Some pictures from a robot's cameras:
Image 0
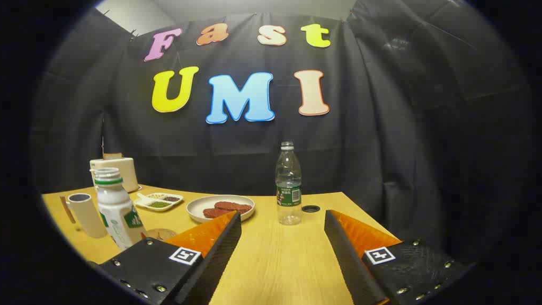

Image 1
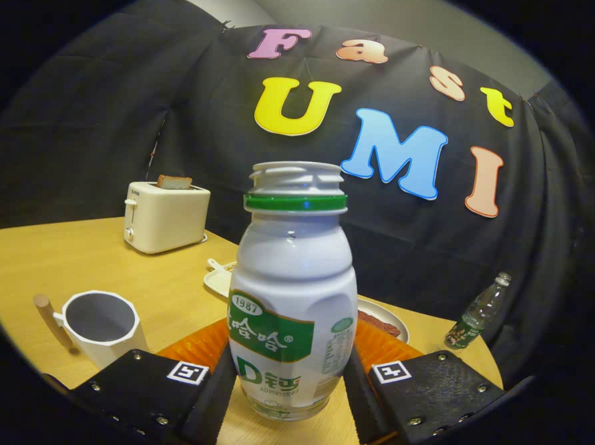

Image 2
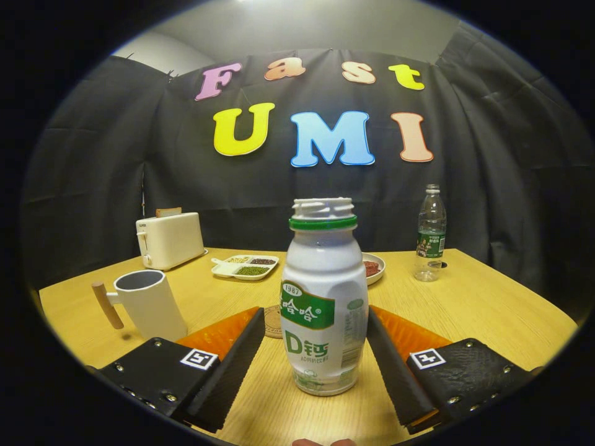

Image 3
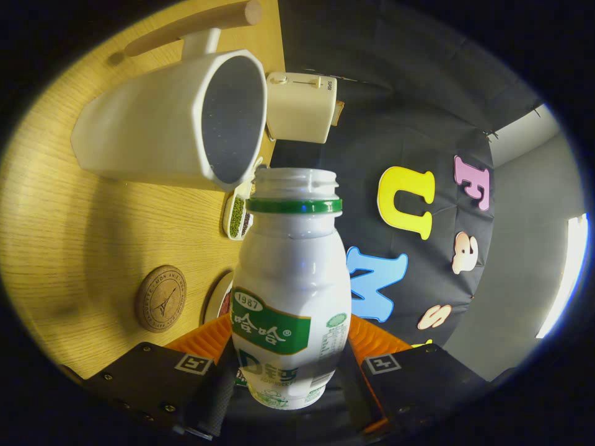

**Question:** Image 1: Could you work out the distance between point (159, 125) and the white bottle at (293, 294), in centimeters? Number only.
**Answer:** 121.3

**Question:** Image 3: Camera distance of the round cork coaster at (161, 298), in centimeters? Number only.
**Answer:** 16.2

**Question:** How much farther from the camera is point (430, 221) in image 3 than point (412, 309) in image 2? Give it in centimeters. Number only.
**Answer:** 52.2

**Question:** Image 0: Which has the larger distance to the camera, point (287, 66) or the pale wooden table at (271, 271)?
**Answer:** point (287, 66)

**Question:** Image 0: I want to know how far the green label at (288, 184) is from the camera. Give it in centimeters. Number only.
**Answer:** 36.4

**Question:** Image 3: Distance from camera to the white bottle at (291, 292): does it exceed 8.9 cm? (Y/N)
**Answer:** N

